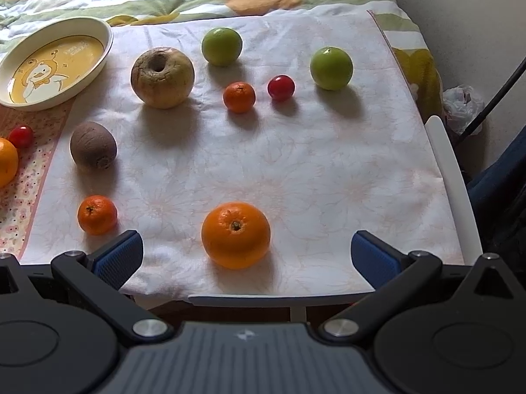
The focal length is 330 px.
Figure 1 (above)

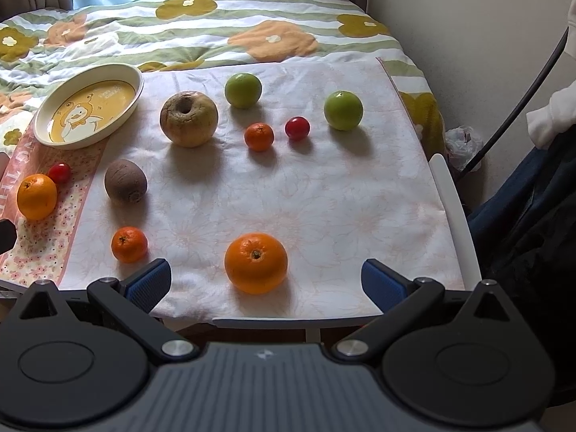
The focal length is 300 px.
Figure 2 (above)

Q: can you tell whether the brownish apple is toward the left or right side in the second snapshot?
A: left
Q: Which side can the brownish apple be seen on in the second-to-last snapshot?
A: left
